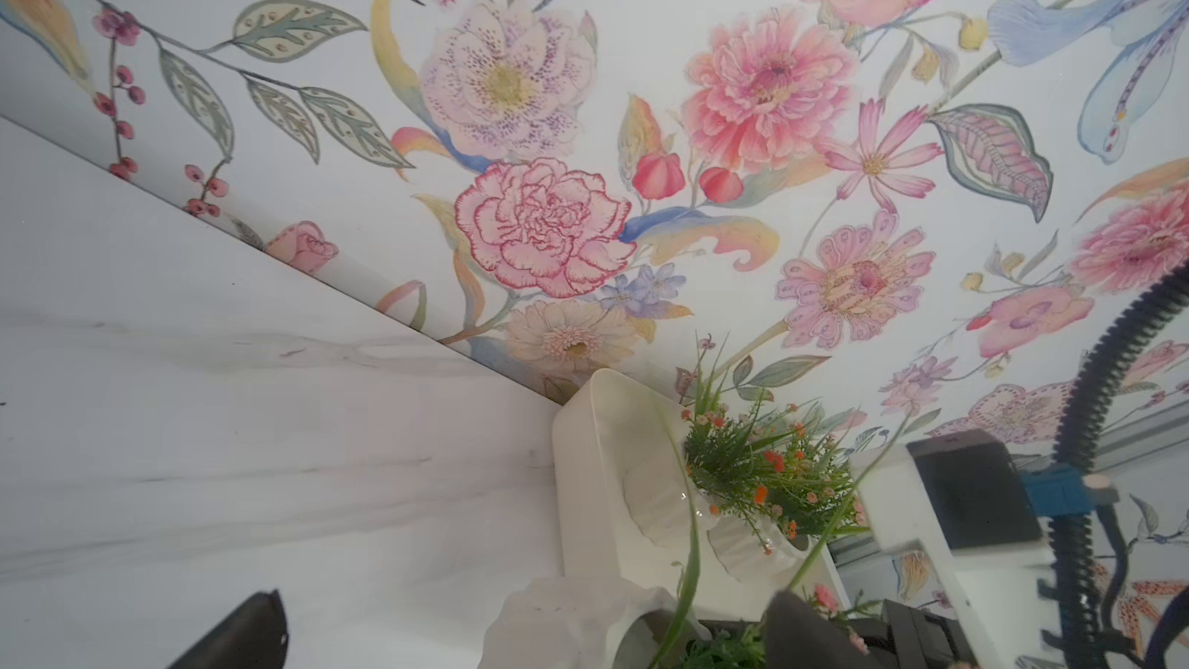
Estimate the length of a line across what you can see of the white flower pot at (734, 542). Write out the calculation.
True span ≈ 7.9 cm
Edge pixels: (730, 575), (774, 523)
Span in pixels = √((774 − 730)² + (575 − 523)²) = 68 px
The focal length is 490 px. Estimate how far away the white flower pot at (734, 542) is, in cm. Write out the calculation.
Depth = focal length × true span ÷ span in pixels = 490 × 7.9 ÷ 68 = 56.9 cm
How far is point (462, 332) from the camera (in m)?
0.512
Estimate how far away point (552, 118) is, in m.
0.369
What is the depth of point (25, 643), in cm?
22.3
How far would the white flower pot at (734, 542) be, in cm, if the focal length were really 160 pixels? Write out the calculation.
Depth = focal length × true span ÷ span in pixels = 160 × 7.9 ÷ 68 = 18.6 cm
